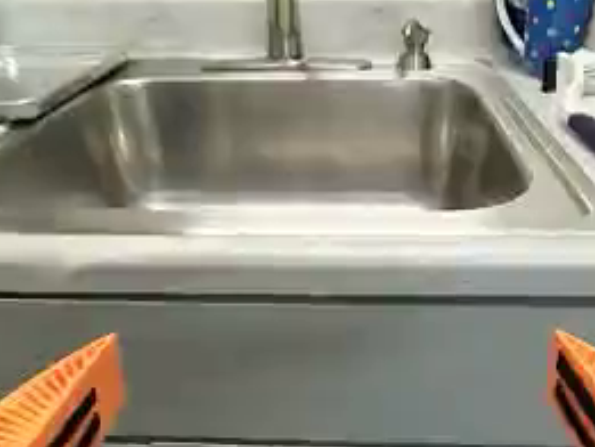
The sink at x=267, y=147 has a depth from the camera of 84 centimeters.
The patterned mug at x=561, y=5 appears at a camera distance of 67 centimeters.
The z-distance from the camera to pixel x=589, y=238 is 39 centimeters.
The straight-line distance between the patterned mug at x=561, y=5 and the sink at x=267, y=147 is 45 centimeters.
